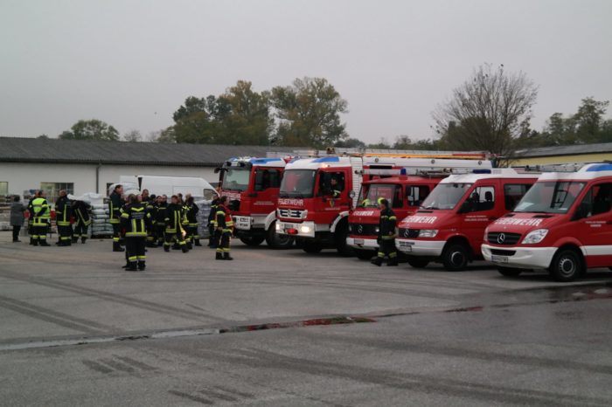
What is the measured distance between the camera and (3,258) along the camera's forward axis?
1853cm

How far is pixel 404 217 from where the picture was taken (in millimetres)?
19156

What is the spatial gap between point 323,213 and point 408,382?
45.1 ft

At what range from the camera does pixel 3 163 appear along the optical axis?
143ft

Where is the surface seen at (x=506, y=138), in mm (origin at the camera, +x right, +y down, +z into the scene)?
(11370, -3691, 38188)

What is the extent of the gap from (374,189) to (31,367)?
44.1 ft

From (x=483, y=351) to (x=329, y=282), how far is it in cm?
665

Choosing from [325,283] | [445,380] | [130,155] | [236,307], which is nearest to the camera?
[445,380]

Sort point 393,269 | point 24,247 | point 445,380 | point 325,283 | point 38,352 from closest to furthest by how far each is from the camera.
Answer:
point 445,380, point 38,352, point 325,283, point 393,269, point 24,247

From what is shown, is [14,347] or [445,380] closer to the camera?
[445,380]

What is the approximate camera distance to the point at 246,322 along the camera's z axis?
9.89 metres

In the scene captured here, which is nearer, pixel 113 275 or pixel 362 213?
pixel 113 275

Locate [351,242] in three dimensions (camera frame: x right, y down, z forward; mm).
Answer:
(1312, 1112, 19266)

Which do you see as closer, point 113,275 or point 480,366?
point 480,366

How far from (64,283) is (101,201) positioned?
1459cm

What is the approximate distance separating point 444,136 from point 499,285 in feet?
91.0

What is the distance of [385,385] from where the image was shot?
6.48 m

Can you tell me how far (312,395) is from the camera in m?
6.14

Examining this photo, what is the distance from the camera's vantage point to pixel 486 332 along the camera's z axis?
30.0 ft

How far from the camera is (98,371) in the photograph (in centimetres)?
702

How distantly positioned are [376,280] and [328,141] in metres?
65.2

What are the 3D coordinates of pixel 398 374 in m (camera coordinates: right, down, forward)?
(0.95, 1.75, 6.91)

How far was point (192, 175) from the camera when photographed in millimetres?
50125
